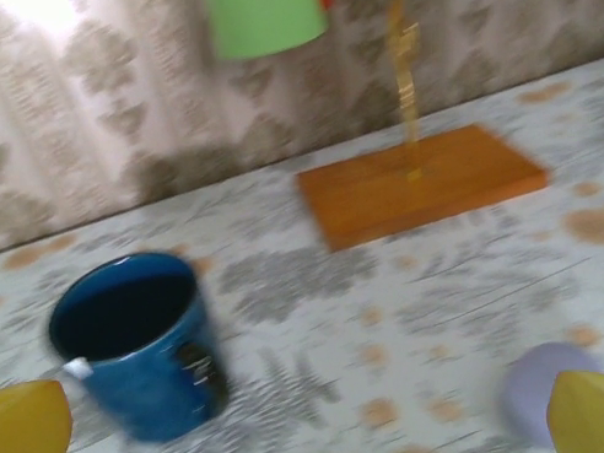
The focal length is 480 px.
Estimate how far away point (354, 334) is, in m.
0.33
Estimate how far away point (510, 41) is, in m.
0.61
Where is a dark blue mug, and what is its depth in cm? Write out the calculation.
Location: (129, 328)
Opposite edges: (107, 263), (166, 440)
Size in pixels = sqrt((166 - 107)^2 + (440 - 263)^2) = 187 px
Real size ≈ 11.3 cm
Depth = focal length * real size / size in pixels = 480 * 11.3 / 187 = 29.0 cm
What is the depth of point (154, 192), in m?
0.55
